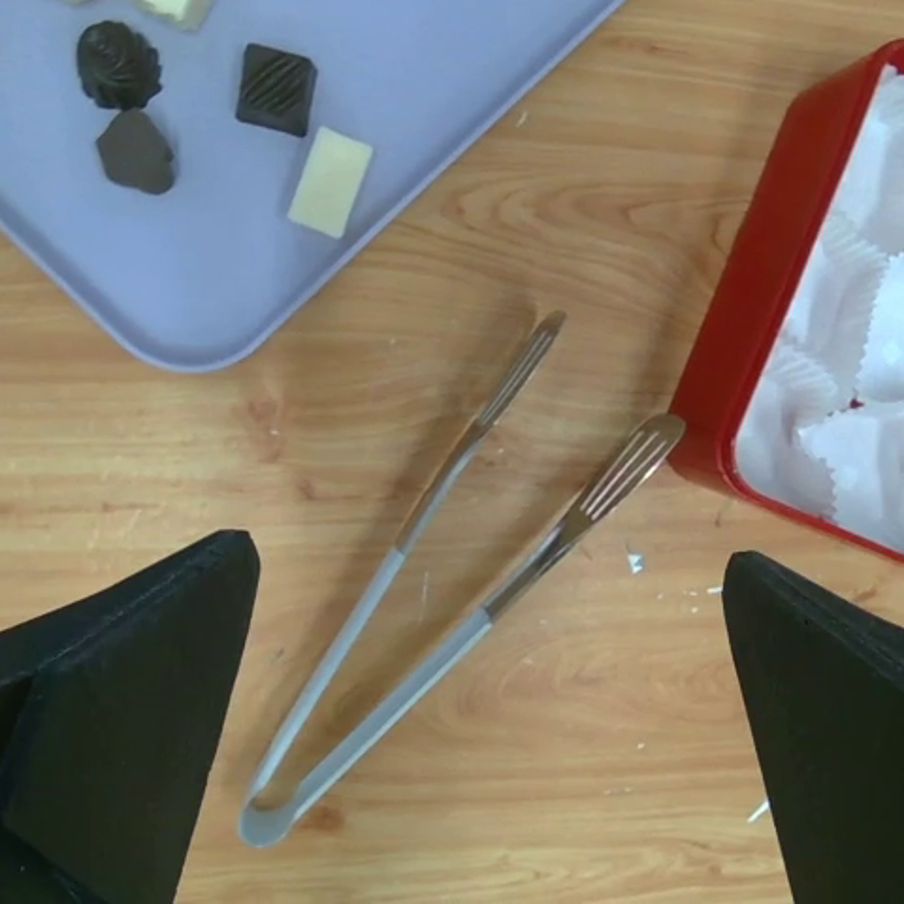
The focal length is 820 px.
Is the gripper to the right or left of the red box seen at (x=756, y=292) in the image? Left
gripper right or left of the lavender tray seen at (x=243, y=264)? Right
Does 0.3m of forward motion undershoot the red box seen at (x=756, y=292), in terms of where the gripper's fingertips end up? Nope
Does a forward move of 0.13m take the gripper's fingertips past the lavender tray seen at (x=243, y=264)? Nope
